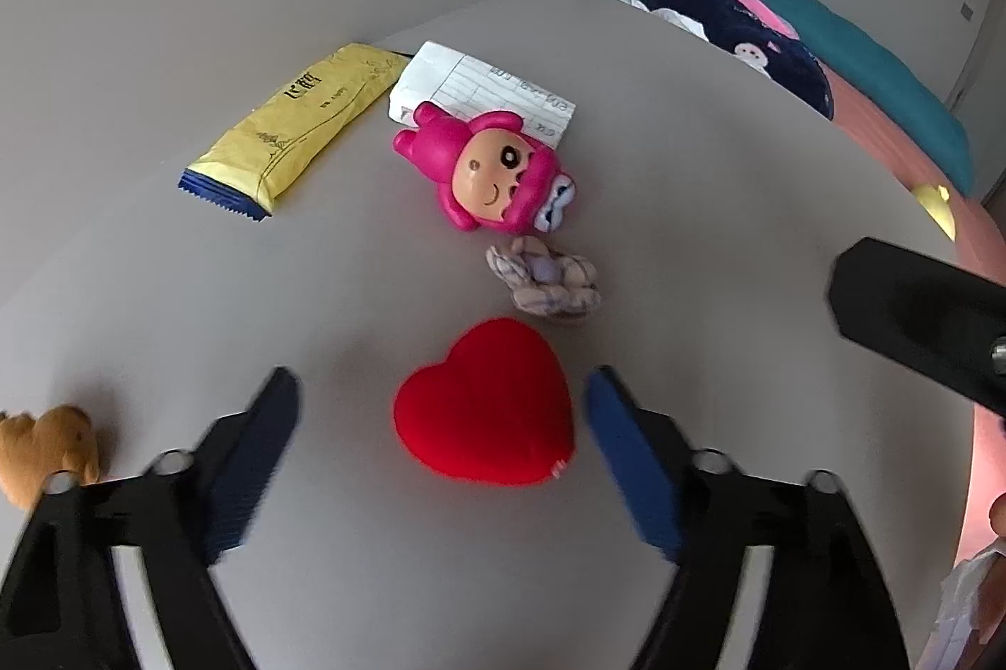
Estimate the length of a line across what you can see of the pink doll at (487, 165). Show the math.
Actual size ≈ 4.0 cm
Edges: (442, 210), (521, 133)
Apparent size = √((521 - 442)² + (210 - 133)²) = 110 px
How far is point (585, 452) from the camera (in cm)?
11.9
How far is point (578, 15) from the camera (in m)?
0.295
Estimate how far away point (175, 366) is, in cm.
12.8
